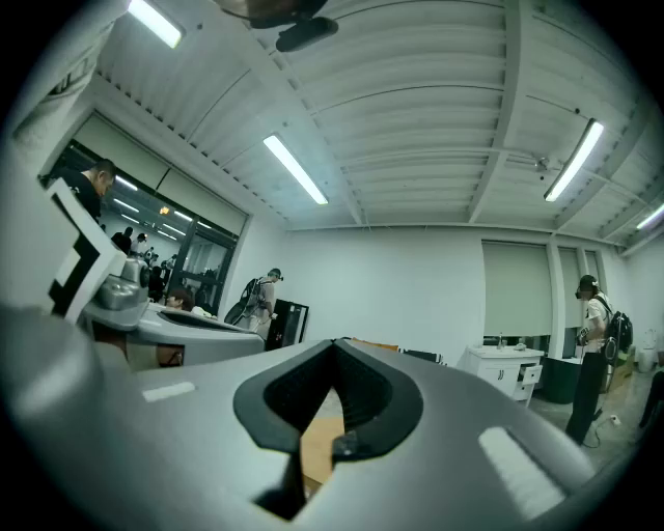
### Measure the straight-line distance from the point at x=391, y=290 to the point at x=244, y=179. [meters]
2.804 m

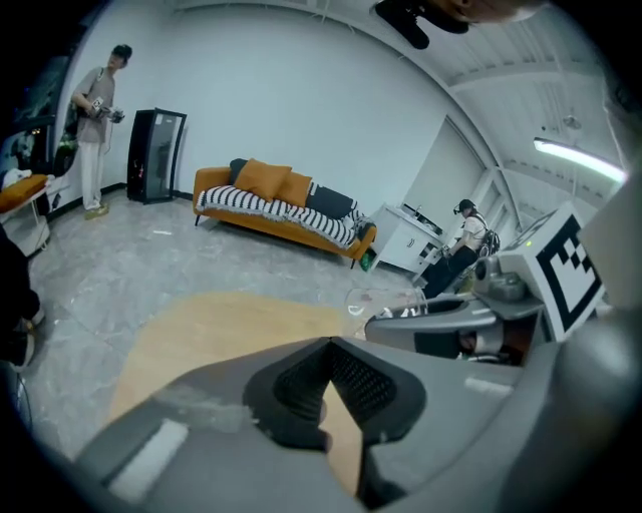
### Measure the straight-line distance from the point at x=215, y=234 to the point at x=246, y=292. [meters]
0.641 m

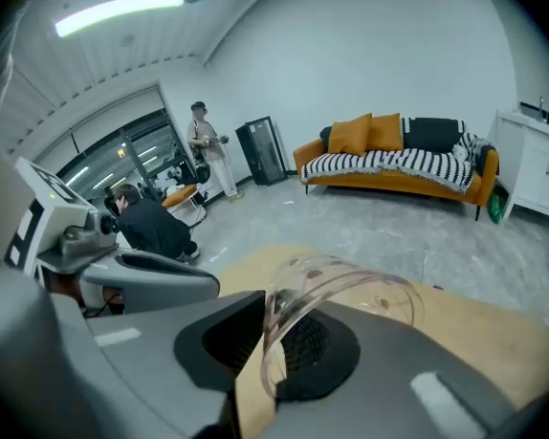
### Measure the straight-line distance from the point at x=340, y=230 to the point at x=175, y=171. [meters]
2.713 m

